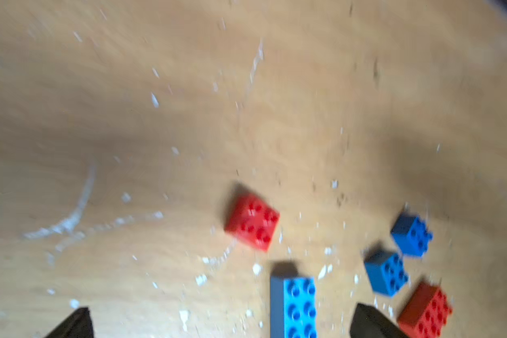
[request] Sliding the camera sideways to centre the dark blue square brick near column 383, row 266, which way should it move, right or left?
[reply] right
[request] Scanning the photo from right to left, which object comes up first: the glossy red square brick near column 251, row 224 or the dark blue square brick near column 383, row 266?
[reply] the dark blue square brick
